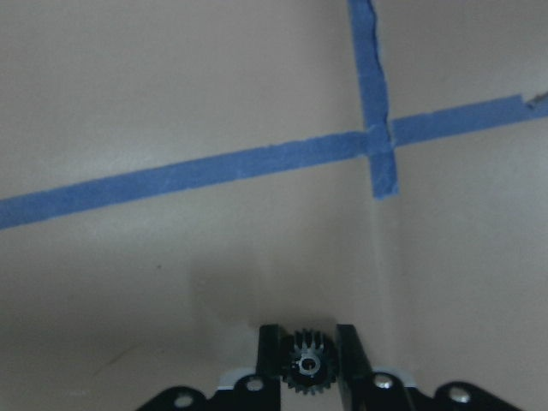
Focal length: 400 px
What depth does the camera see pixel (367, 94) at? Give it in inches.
5.8 inches
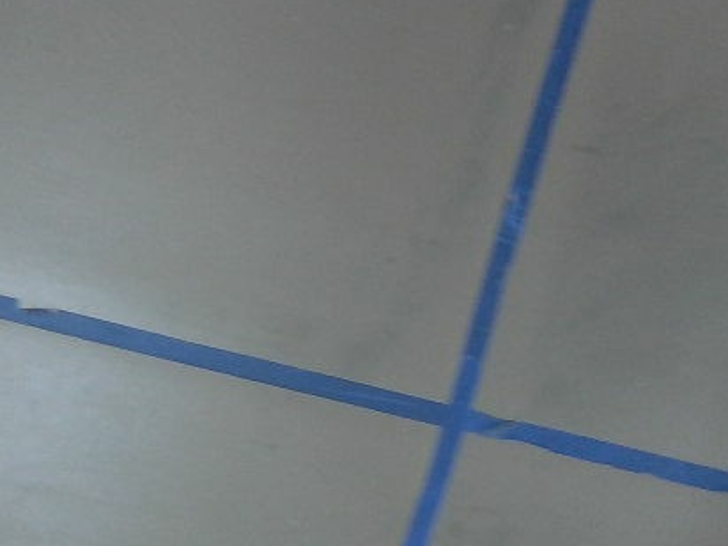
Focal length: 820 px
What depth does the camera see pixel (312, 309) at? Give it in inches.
13.5 inches
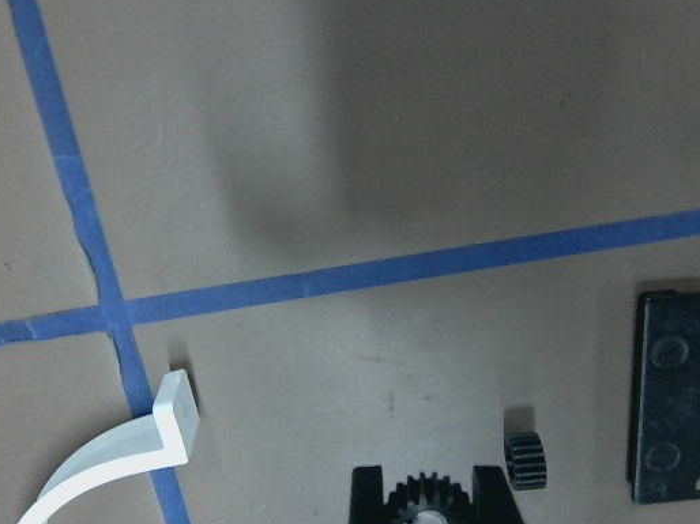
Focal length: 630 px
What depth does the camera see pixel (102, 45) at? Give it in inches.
8.3 inches
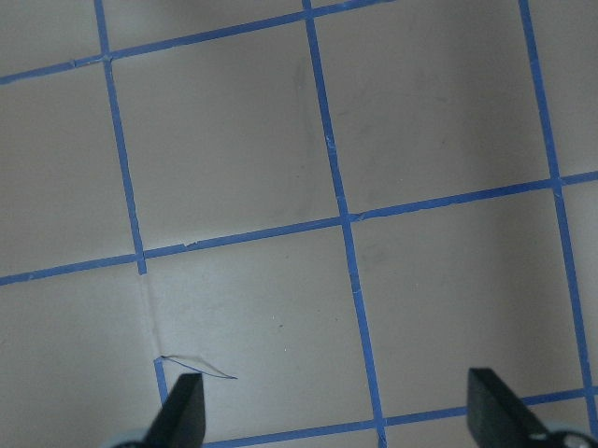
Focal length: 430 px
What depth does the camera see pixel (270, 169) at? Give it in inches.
19.8 inches
